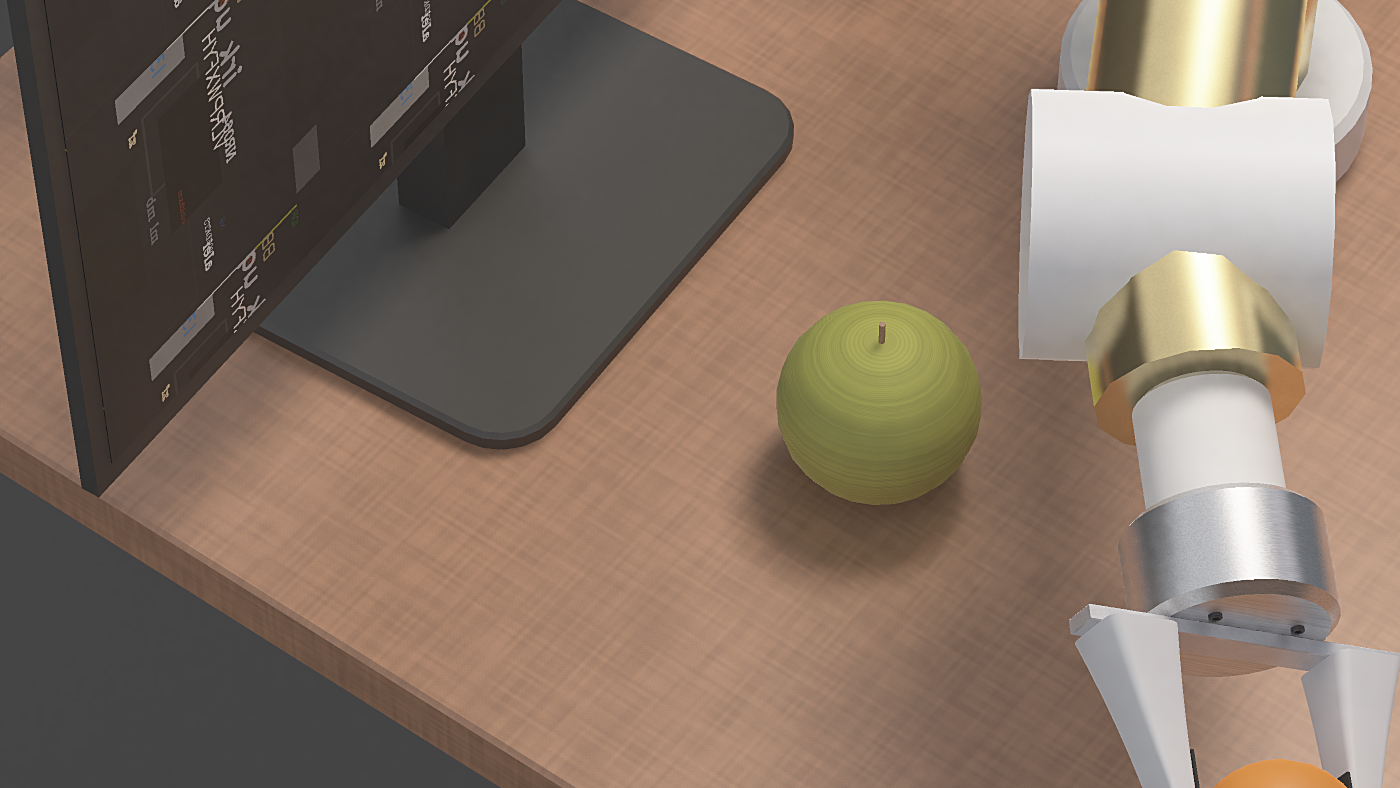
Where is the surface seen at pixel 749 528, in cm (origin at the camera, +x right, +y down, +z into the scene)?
(1.9, 5.2, 191.5)

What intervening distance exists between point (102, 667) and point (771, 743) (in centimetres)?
124.5

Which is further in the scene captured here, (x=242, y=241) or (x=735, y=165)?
(x=735, y=165)

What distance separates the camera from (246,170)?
5.903ft

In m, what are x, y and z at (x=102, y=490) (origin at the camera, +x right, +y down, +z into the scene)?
(-0.220, 0.036, 1.812)

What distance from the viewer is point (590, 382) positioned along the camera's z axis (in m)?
1.96

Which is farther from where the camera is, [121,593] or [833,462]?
[121,593]

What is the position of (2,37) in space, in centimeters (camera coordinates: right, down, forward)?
(-47.8, -24.4, 337.0)

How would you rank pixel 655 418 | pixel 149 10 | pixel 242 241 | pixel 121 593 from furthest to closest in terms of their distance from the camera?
pixel 121 593 → pixel 655 418 → pixel 242 241 → pixel 149 10

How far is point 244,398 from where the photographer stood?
1.96 meters

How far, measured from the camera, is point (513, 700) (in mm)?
1862

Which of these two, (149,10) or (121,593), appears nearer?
(149,10)

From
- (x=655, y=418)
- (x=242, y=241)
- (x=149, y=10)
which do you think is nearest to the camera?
(x=149, y=10)

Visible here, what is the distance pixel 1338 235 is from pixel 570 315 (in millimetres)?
318

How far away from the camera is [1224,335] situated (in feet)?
5.60

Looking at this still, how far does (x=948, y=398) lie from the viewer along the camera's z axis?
1877 mm

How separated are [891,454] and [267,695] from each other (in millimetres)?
1202

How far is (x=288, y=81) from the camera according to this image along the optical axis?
1.80 metres

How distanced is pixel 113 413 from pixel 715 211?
0.32 m

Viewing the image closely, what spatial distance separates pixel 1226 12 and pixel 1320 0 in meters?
0.29

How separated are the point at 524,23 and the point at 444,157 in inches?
2.49

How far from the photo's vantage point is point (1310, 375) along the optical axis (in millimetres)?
1964

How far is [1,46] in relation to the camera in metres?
3.37
